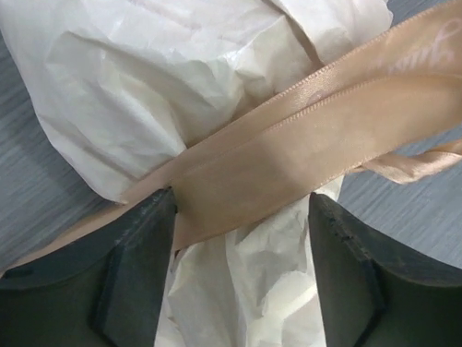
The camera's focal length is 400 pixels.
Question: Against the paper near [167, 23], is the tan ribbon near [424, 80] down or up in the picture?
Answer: down

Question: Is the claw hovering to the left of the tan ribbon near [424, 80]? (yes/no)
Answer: yes

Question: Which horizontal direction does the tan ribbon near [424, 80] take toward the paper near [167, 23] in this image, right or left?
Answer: left

